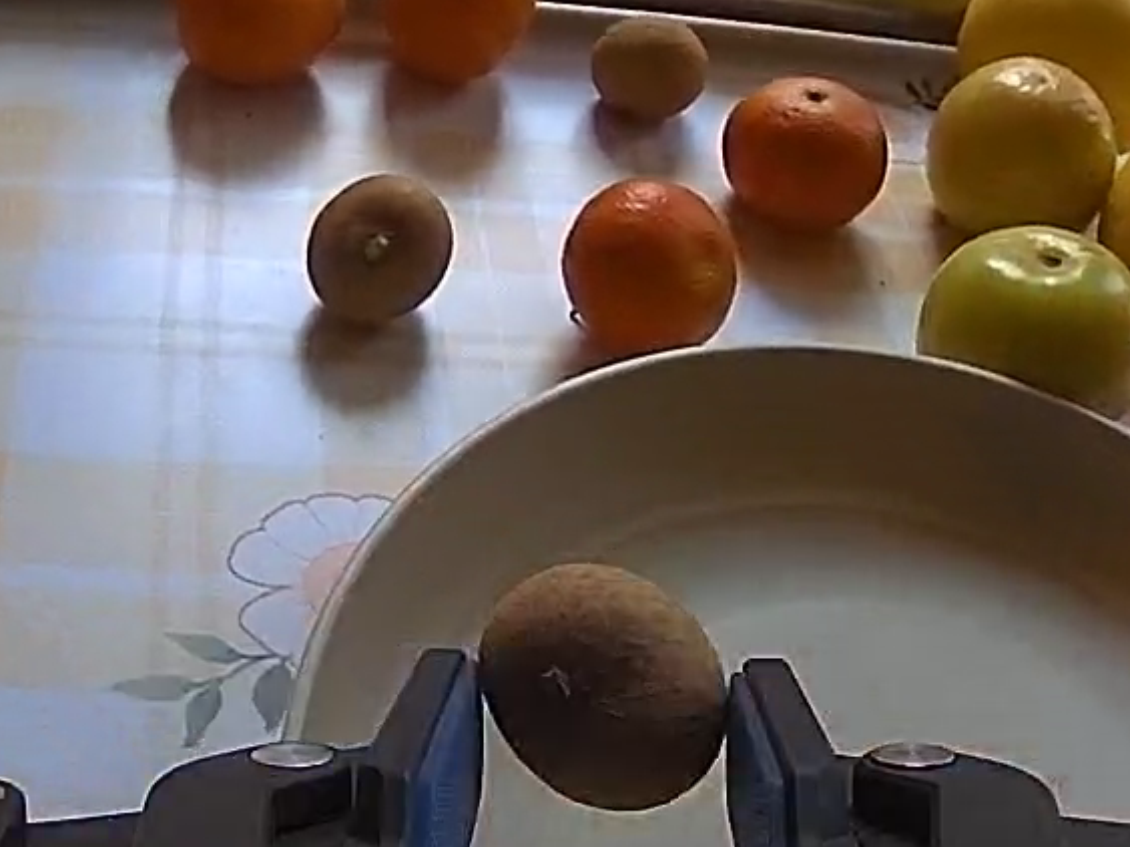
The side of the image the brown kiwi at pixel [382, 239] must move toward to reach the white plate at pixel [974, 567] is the right.
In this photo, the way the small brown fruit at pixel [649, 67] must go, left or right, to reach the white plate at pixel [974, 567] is right.
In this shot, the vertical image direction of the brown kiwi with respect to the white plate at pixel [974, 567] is up.
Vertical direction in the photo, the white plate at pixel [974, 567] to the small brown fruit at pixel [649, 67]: up.
